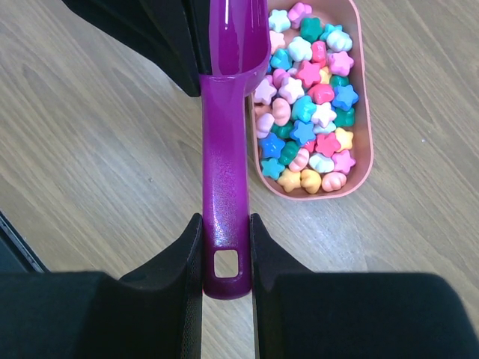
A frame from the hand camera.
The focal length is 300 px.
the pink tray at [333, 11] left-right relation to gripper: right
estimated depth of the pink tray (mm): 275
